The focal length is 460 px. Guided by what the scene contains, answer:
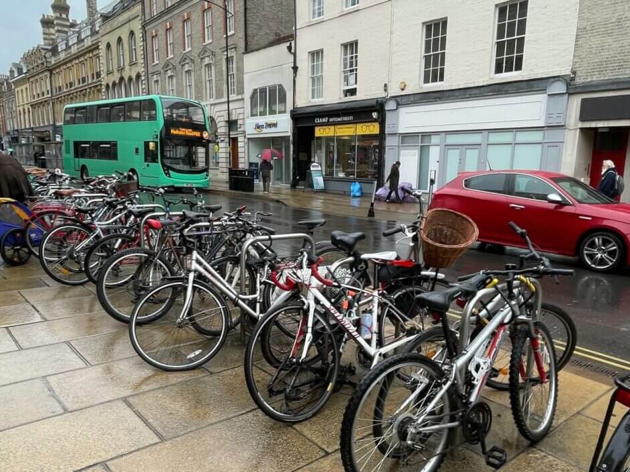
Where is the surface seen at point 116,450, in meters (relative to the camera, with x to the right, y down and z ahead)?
(-1.16, 1.25, 2.70)

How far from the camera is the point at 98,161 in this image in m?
23.7

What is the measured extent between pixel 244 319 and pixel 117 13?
4929cm

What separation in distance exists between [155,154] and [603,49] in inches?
662

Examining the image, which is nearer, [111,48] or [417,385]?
[417,385]

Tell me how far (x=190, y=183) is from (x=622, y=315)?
1862 cm

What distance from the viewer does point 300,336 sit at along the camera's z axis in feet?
9.95

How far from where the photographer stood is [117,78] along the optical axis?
146ft

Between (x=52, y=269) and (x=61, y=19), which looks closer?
(x=52, y=269)

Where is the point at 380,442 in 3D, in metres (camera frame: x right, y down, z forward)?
(0.33, 1.05, 2.34)

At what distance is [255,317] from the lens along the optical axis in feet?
13.3

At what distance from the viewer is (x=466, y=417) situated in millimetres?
2399

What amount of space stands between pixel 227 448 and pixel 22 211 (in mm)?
5899

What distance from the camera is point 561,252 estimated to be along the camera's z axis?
8196mm

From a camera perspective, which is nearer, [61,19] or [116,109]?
[116,109]

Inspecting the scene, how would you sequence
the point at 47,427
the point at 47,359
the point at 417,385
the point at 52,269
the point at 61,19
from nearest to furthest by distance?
1. the point at 417,385
2. the point at 47,427
3. the point at 47,359
4. the point at 52,269
5. the point at 61,19

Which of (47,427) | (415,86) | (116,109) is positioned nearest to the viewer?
(47,427)

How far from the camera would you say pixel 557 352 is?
13.0 feet

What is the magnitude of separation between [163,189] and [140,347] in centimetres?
472

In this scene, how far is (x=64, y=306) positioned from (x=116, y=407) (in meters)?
2.58

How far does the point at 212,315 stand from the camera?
12.8ft

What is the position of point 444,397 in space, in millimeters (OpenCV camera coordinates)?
(660, 828, 2341)

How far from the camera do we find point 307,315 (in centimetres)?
304
